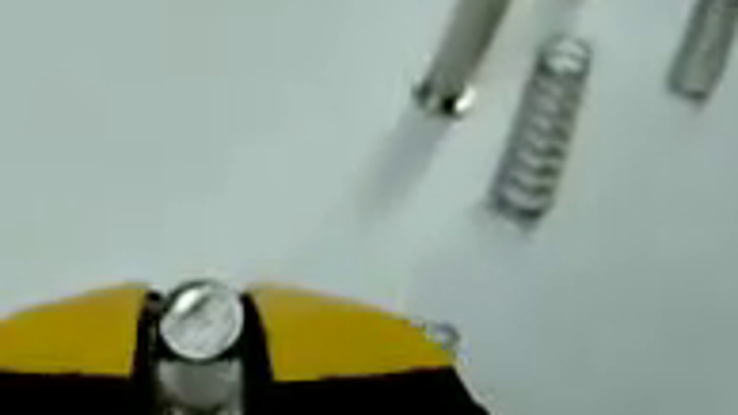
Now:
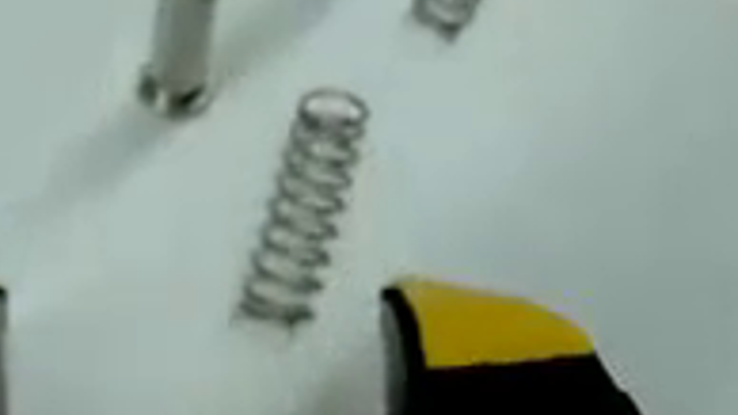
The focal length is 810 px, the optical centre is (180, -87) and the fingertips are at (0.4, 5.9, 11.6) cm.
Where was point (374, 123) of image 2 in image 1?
[463, 323]
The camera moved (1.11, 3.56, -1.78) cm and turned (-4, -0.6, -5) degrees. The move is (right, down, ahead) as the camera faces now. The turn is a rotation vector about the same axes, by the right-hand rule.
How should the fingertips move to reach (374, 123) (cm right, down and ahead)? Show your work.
Same point in image 1: (463, 323)
Lens distortion: too large to triangulate
Depth by eye ~ 17.8 cm
Right of the camera ~ 4.5 cm
Down from the camera ~ 4.8 cm
From the fingertips = (right, down, depth) - fingertips = (4.5, 4.8, 17.8) - (0.4, 5.9, 11.6) = (4.1, -1.1, 6.2) cm
Between the fingers? no
